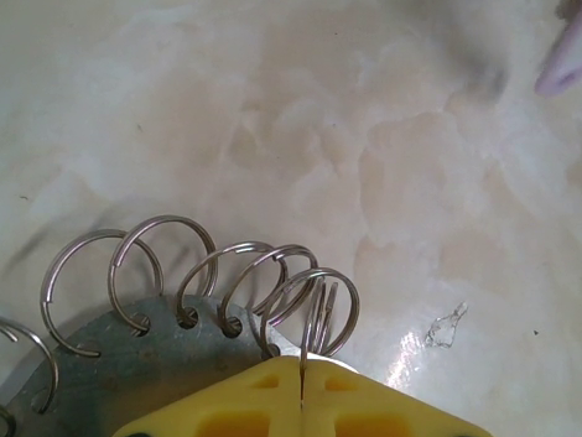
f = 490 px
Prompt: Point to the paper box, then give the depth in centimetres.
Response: The camera can't see the paper box from here.

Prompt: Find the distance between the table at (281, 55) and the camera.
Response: Approximately 12.8 centimetres.

